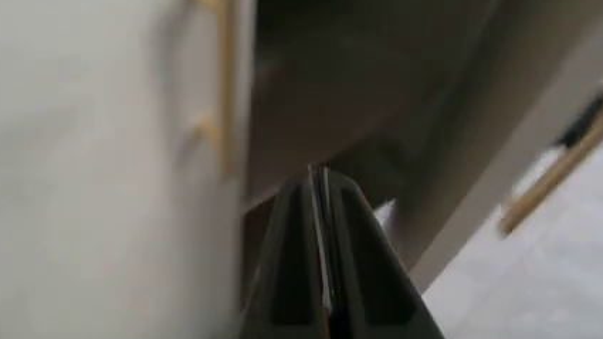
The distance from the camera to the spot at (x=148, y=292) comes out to 37.5 cm.
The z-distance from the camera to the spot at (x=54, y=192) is 22.9 cm.
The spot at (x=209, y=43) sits 24.4 cm from the camera.
